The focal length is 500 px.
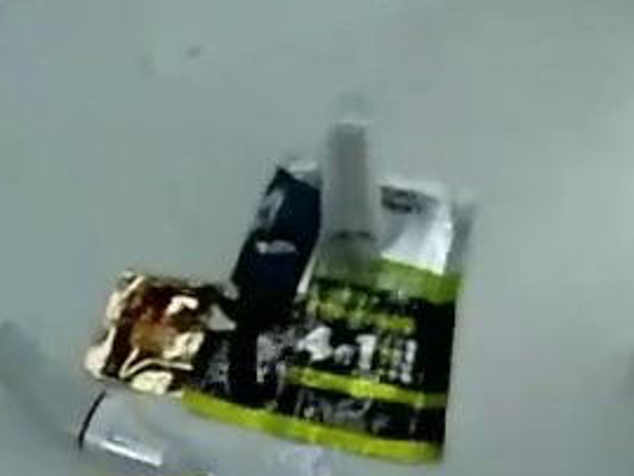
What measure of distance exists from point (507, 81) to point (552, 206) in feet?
0.447

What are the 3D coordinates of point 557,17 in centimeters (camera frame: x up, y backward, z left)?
(23.6, -44.1, -23.4)

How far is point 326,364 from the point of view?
0.727ft

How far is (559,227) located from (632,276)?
52mm

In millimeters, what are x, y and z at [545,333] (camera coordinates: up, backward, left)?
(-47, -221, -110)

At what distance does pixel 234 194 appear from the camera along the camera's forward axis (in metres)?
0.294

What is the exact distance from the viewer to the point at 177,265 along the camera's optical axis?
26.4 centimetres

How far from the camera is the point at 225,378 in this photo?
0.723 feet

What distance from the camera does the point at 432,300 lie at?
0.237 meters

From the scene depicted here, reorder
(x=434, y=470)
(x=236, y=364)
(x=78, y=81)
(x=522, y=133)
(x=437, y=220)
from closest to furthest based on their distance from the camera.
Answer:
(x=434, y=470)
(x=236, y=364)
(x=437, y=220)
(x=522, y=133)
(x=78, y=81)

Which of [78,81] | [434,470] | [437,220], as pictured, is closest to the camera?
[434,470]

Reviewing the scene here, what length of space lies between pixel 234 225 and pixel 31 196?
0.164m

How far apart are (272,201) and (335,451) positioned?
0.144 meters

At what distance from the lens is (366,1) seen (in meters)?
0.457

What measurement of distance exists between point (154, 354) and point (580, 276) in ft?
0.736

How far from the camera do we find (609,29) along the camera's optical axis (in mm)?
433

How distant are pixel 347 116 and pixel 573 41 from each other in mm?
254

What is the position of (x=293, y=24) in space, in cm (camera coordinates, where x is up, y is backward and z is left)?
(19.2, -42.8, 3.0)

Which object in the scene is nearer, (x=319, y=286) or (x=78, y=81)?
(x=319, y=286)

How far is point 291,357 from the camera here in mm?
225

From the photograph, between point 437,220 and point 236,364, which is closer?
point 236,364

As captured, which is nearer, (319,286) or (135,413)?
(135,413)

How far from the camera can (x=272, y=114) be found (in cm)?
34.1
